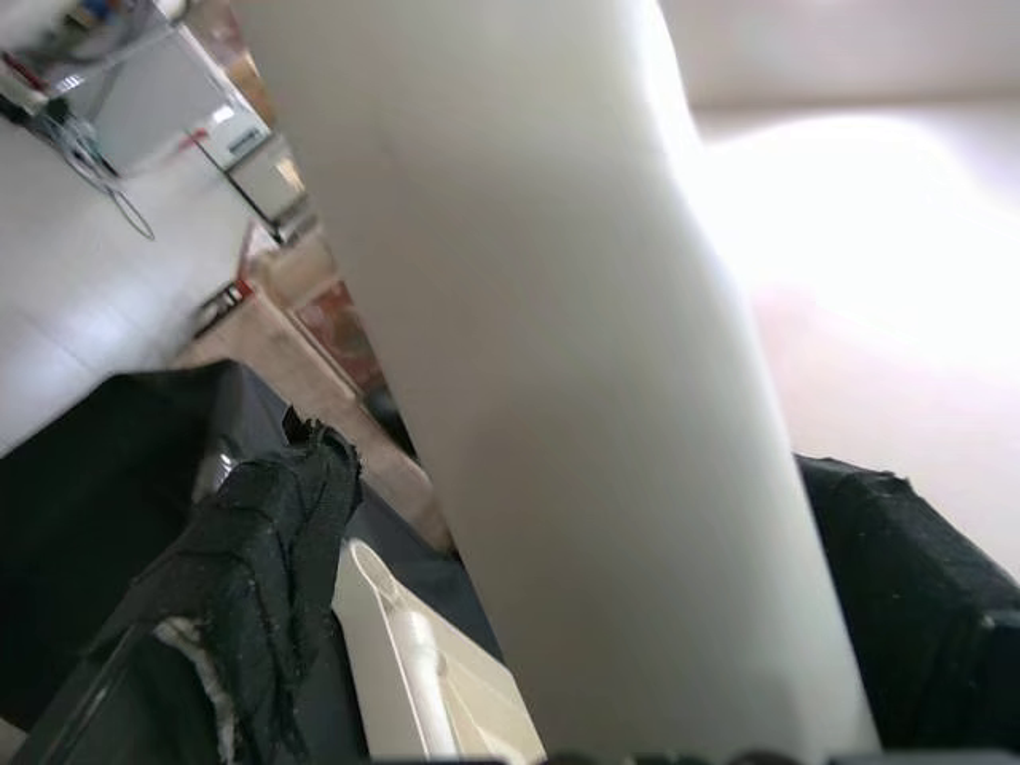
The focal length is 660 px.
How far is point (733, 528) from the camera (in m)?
0.07
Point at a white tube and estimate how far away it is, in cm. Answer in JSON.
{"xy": [494, 150], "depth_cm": 6.5}
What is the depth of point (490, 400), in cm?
6.9
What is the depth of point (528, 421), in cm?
6.8
